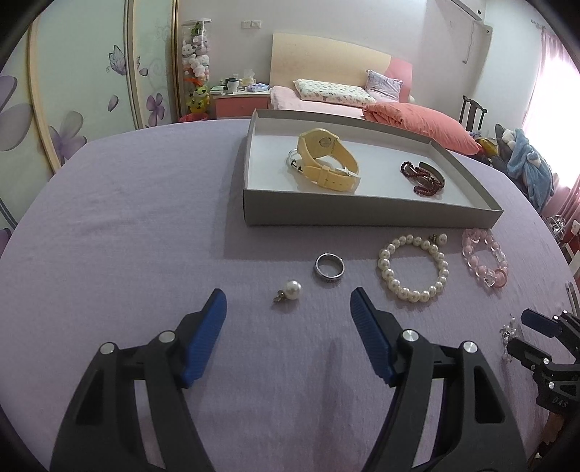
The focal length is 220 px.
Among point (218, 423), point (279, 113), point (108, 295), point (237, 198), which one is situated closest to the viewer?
point (218, 423)

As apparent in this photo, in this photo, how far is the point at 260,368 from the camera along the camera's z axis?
109mm

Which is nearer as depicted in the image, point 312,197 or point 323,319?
point 323,319

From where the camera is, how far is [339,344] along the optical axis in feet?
0.400

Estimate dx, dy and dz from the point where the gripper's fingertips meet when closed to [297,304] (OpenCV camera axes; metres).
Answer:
(0.005, 0.009, 0.008)

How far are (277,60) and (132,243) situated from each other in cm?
210.8

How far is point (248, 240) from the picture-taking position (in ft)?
0.555

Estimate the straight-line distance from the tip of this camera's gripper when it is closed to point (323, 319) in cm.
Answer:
2.8

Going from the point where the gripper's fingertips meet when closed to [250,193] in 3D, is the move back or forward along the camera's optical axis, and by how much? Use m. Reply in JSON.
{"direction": "forward", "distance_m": 0.023}

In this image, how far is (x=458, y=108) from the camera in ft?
6.489

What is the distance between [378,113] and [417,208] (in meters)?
1.379

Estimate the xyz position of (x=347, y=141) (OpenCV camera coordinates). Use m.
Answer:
(0.089, -0.148, 0.314)

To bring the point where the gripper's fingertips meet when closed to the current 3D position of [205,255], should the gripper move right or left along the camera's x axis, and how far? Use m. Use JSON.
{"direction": "left", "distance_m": 0.062}

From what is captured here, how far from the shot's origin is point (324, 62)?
5.214 ft

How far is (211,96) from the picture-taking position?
1.608 meters

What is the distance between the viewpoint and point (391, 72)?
64.74 inches

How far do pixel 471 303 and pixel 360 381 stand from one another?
0.425 feet

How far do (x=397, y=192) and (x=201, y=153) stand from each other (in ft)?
0.814

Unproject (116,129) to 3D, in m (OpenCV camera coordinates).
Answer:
(-0.946, -0.586, 0.835)

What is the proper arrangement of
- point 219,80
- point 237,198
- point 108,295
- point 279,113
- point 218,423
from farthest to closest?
point 219,80, point 279,113, point 237,198, point 108,295, point 218,423

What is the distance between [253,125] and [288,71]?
6.299ft

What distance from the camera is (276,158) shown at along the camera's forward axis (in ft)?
0.832

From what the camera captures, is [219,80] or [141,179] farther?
[219,80]

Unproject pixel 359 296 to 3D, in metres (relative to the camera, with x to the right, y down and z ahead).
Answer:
(0.035, 0.030, 0.105)

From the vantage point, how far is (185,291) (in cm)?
13.5

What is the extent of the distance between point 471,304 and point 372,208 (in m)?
0.131

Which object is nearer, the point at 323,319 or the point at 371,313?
the point at 371,313
